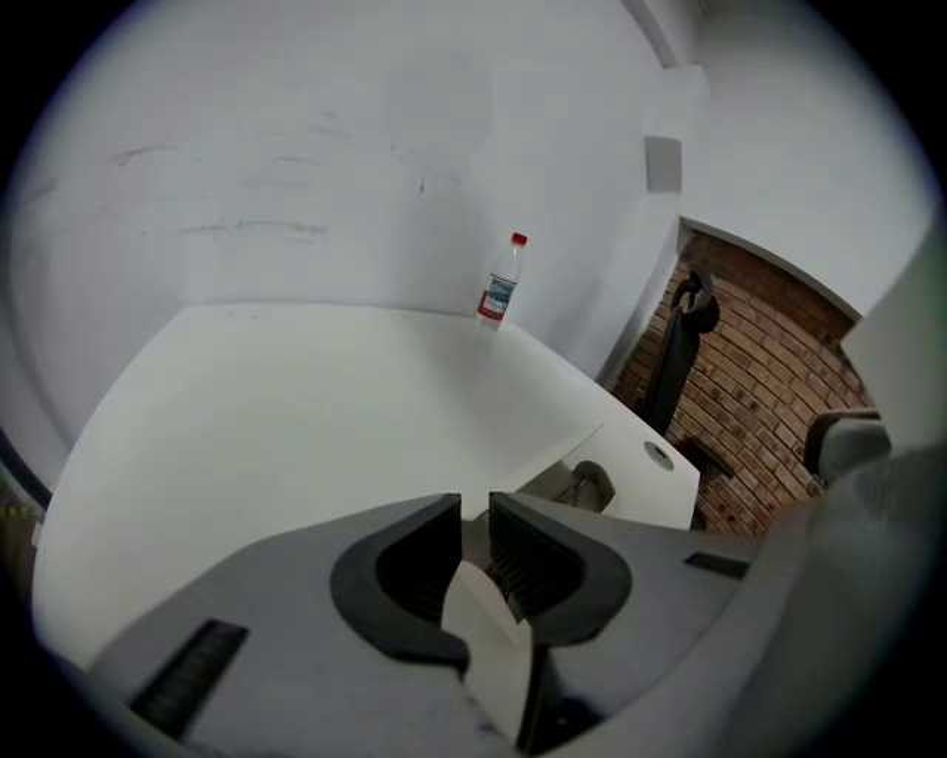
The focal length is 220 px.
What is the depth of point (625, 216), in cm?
67.1
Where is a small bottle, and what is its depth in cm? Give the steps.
Location: (508, 267)
Endpoints: (485, 324), (520, 234)
Size in the image = √((520 - 485)² + (324 - 234)²) = 97 px
Actual size ≈ 21.1 cm
Depth = focal length × actual size / size in the image = 220 × 21.1 / 97 = 47.9 cm
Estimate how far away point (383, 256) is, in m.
0.40
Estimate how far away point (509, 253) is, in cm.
43.9
